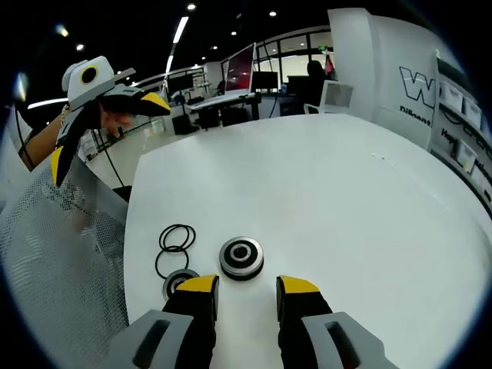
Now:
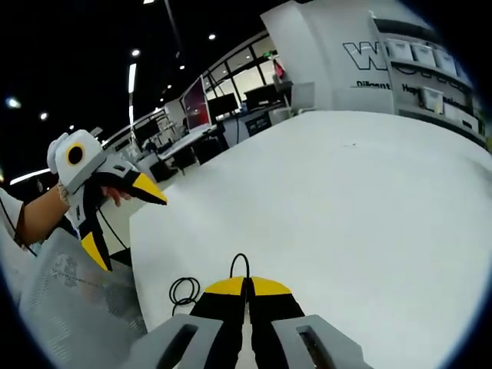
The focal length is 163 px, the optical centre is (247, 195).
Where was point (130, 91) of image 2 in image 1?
[174, 42]
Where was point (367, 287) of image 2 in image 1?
[358, 295]
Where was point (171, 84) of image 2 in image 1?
[218, 46]
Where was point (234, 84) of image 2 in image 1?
[281, 64]
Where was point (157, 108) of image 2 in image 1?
[196, 65]
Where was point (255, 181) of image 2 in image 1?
[278, 157]
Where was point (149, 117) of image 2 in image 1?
[186, 71]
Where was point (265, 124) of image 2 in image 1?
[299, 111]
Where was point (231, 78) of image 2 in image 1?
[279, 58]
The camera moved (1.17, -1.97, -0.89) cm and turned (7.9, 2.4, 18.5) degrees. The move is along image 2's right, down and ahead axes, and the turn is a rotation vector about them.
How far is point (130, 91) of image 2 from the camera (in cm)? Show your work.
Match in image 1: (174, 42)
Lens distortion: too large to triangulate
Depth ~ 211.5 cm
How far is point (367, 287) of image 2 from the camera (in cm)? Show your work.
Match in image 1: (358, 295)
Lens distortion: too large to triangulate
Depth ~ 11.3 cm
